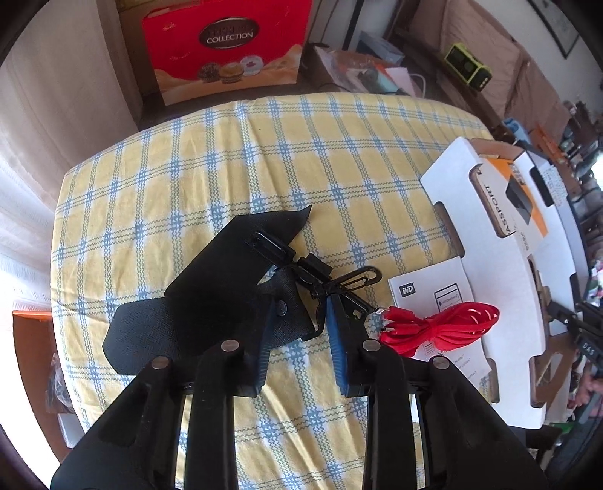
The picture puts the spot at x=356, y=141 at a depth of 18.7 cm.
The camera sees the spot at x=174, y=343 at a depth of 11.0 cm.
The spot at x=426, y=115 appears at a camera distance of 22.3 cm.
